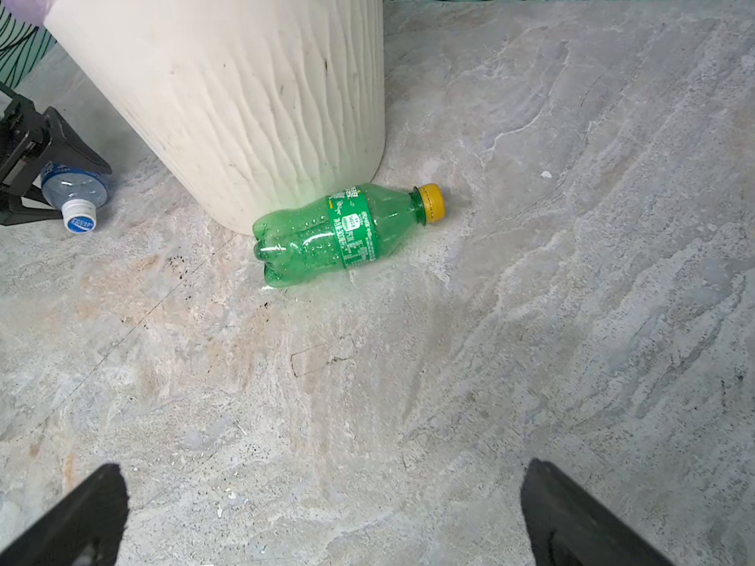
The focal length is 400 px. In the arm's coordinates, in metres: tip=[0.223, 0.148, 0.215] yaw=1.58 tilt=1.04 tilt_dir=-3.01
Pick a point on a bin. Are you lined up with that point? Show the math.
Bin: at (230, 91)
Spot straight below the gripper: (383, 510)
Gap right in the image ≈ -0.063 m
Gap up in the image ≈ 0.206 m
Image right, in the arm's axes = (cos(yaw), sin(yaw)) = (cos(1.58), sin(1.58)) = (-0.009, 1.000)
Image up, in the arm's axes = (-sin(yaw), cos(yaw)) = (-1.000, -0.009)
Move = gap right × image right + gap up × image up = -0.063 × (-0.009, 1.000) + 0.206 × (-1.000, -0.009) = (-0.205, -0.065) m
Goal = tip + move = (0.223, 0.148) + (-0.205, -0.065) = (0.018, 0.083) m
Length of the move = √((-0.205)² + (-0.065)²) = 0.215 m
Lined up (within 0.02 m)? 0.215 ≥ 0.02, so no
